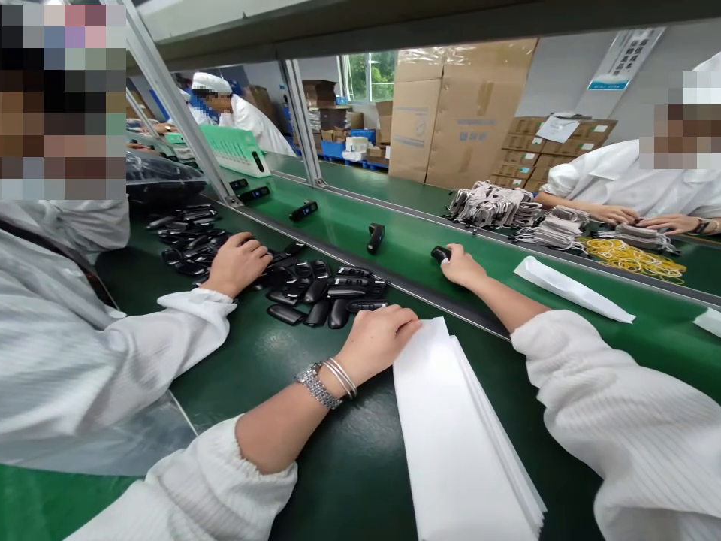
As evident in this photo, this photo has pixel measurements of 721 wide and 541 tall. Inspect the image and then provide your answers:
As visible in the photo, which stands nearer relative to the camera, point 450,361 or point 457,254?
point 450,361

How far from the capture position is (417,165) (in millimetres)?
1090

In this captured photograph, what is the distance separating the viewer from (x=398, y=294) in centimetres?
42.8

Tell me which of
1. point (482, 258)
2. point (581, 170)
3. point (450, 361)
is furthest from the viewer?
point (581, 170)

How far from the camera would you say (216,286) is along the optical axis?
435mm

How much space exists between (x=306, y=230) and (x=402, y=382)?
1.813ft

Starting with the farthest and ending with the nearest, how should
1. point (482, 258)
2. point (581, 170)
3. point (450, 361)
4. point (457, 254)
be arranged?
point (581, 170) > point (482, 258) > point (457, 254) > point (450, 361)

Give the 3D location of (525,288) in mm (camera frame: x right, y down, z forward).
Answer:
(337, 47, 443)

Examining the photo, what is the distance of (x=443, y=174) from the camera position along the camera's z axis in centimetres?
106.8

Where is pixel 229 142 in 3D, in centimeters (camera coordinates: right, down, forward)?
(-55.1, -73.1, 111.6)

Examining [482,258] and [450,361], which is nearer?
[450,361]

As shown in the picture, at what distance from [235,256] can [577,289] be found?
62.6 cm

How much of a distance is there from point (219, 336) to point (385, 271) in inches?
12.07

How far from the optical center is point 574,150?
202.8 cm

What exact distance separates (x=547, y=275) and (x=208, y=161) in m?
0.944

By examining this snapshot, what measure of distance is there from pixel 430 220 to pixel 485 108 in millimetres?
742

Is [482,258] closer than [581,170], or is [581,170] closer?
[482,258]

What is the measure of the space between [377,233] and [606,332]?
21.10 inches

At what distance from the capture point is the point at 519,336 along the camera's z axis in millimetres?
266

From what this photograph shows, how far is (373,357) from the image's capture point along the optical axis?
259 millimetres

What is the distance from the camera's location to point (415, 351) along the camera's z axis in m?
0.296

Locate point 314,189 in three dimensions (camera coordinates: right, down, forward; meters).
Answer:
(-0.187, -0.463, 1.058)

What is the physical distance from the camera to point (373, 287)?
44.3cm
